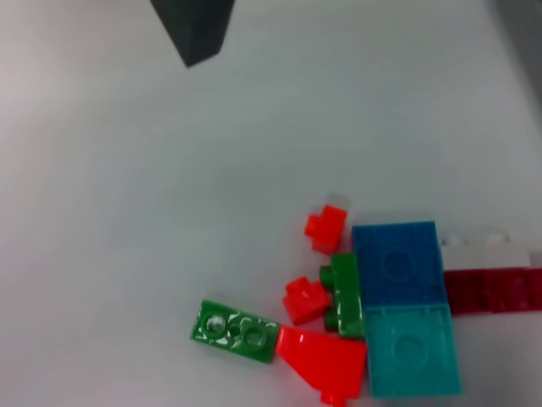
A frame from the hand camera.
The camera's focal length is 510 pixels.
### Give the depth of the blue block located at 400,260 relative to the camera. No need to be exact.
Looks like 197 millimetres.

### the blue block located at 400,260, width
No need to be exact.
The blue block located at 400,260: about 31 millimetres.

